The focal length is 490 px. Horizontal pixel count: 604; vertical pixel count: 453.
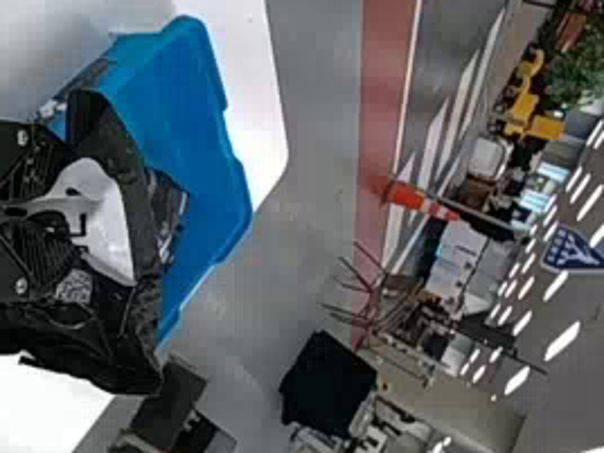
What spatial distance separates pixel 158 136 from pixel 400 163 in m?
4.813

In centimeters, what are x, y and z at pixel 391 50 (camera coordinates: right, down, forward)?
(61.3, -123.8, 349.3)

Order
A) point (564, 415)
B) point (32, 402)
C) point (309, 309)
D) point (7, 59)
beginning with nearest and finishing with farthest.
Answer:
point (7, 59) < point (32, 402) < point (309, 309) < point (564, 415)

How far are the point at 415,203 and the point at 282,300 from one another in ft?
6.986

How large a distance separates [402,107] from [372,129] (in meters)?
0.574

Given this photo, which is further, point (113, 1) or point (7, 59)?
point (113, 1)

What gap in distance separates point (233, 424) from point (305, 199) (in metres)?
2.080

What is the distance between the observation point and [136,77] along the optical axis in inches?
17.29

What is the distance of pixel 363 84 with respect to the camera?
10.889 ft

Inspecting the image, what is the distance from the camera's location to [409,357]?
7.477m

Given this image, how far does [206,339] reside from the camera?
2854mm

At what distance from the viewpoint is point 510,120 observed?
909.3 cm

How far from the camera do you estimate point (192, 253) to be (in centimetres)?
59.1

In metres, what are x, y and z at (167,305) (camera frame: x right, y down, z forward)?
(-0.160, 0.094, 0.567)

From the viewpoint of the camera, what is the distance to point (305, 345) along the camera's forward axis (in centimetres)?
481.1

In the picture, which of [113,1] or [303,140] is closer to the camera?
[113,1]

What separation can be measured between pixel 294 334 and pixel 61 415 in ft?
13.150

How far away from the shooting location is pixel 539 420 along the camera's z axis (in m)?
6.094

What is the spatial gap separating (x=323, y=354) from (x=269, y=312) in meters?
1.384

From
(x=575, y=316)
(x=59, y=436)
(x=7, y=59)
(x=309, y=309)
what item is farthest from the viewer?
(x=575, y=316)

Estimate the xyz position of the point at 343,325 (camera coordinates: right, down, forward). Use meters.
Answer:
(0.467, 1.168, 5.912)

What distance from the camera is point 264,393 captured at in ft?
14.706
